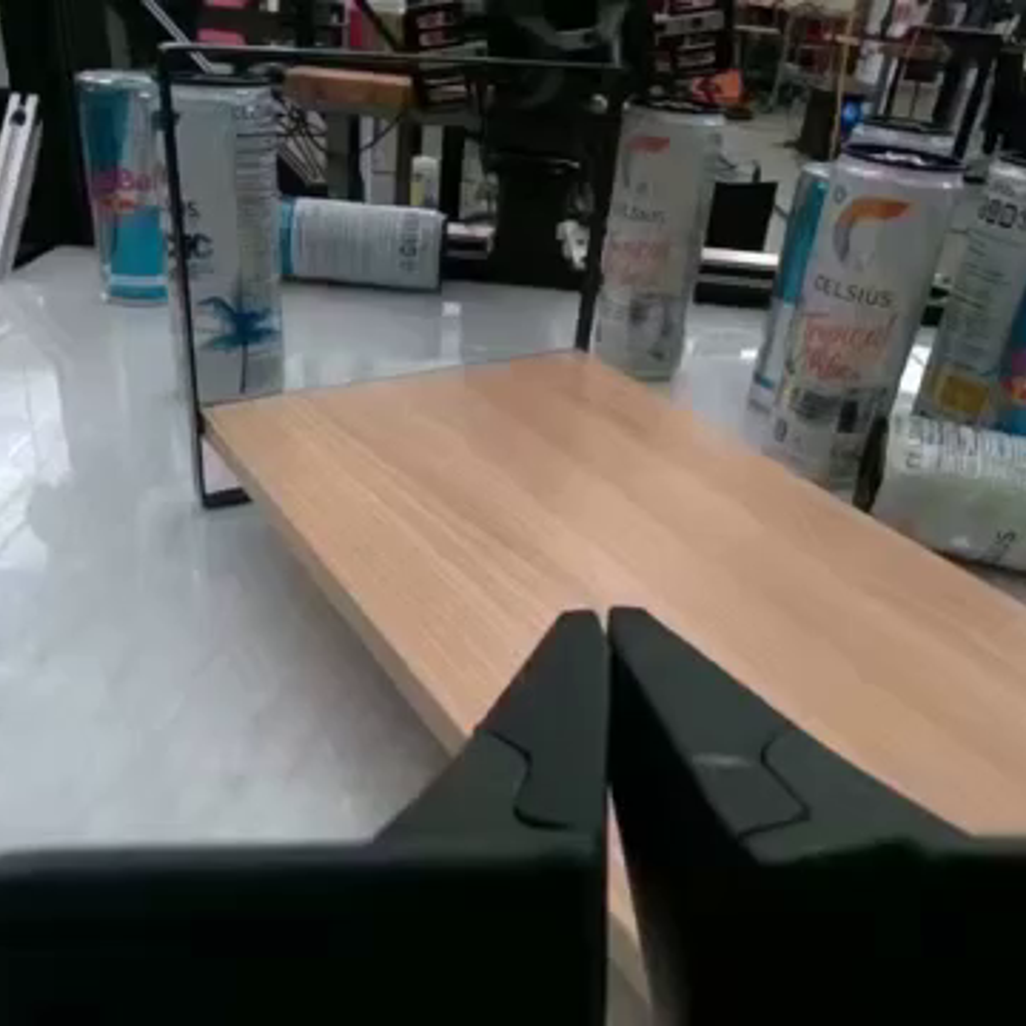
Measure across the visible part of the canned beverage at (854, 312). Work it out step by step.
Physical size ≈ 5.6 cm
Edge pixels: (802, 296), (916, 331)
Apparent size = √((916 - 802)² + (331 - 296)²) = 119 px
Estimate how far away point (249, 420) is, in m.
0.35
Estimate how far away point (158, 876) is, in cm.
3.4
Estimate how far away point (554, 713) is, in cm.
7.7
